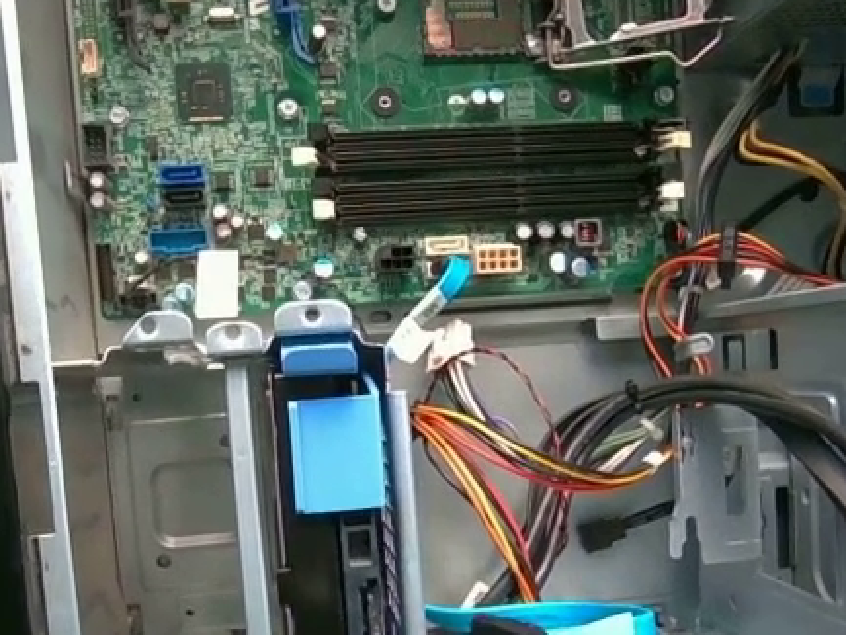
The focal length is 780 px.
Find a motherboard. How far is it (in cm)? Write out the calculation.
Position in the image: (317, 122)
Edge pixels: (82, 133), (672, 121)
Size in pixels = √((672 − 82)² + (133 − 121)²) = 590 px
True size ≈ 23.8 cm
Distance from the camera = focal length × true size / size in pixels = 780 × 23.8 / 590 = 31.5 cm
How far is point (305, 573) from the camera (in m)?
0.18
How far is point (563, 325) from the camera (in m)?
0.34
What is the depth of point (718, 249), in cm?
30.0
